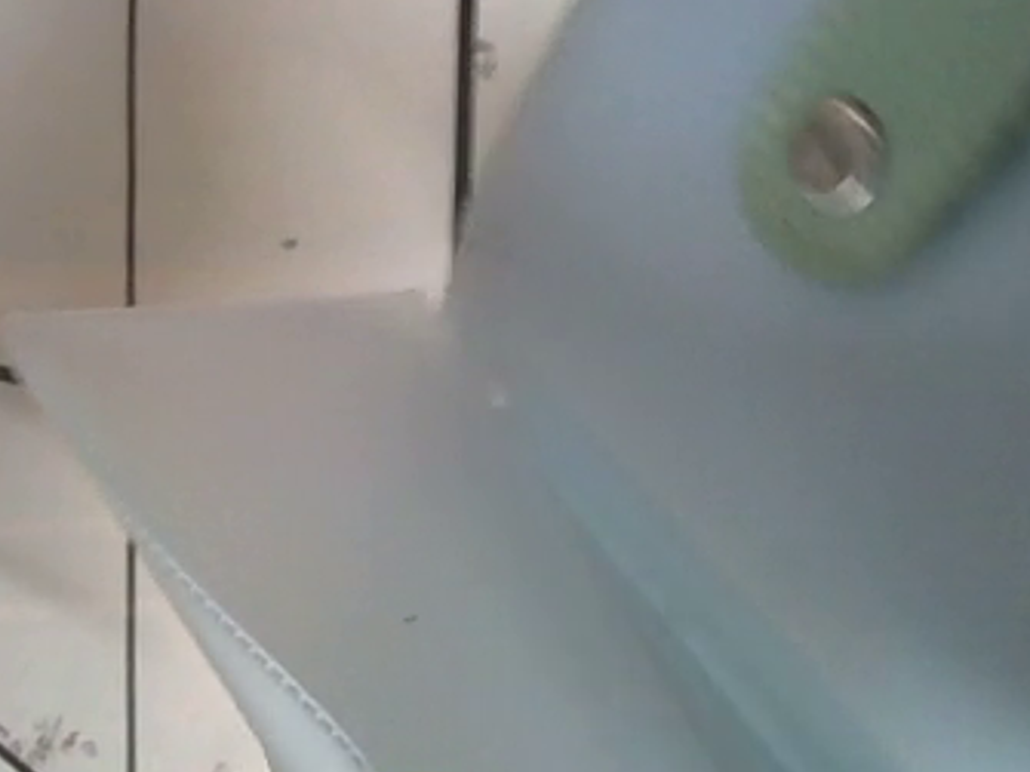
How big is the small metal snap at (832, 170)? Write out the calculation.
True span: about 1.1 cm
Opposite edges: (822, 210), (852, 100)
Span in the image = sqrt((852 - 822)^2 + (210 - 100)^2) = 114 px
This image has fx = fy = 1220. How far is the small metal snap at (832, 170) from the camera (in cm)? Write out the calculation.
Distance from the camera = focal length * true span / span in the image = 1220 * 1.1 / 114 = 11.8 cm
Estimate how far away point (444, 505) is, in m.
0.139
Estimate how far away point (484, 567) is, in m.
0.132
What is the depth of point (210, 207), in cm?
22.2
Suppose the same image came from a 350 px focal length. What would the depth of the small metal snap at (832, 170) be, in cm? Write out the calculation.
Distance from the camera = focal length * true span / span in the image = 350 * 1.1 / 114 = 3.4 cm
